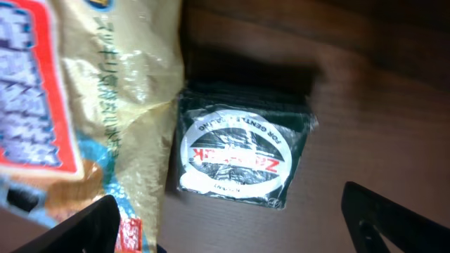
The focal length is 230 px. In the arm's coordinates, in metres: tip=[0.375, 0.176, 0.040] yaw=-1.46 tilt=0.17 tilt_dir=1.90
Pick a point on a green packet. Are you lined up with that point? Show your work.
Green packet: at (246, 125)
Where the gripper would land: (231, 169)
Offset right in the image ≈ 0.006 m
Offset up in the image ≈ 0.027 m
Image right, in the arm's axes = (cos(yaw), sin(yaw)) = (cos(-1.46), sin(-1.46)) = (0.111, -0.994)
Image up, in the arm's axes = (-sin(yaw), cos(yaw)) = (0.994, 0.111)
Move = offset right × image right + offset up × image up = 0.006 × (0.111, -0.994) + 0.027 × (0.994, 0.111) = (0.028, -0.003) m
New position = tip + move = (0.375, 0.176) + (0.028, -0.003) = (0.403, 0.173) m
Length of the move = √(0.028² + (-0.003)²) = 0.028 m
Lined up (within 0.02 m)? 0.028 ≥ 0.02, so no
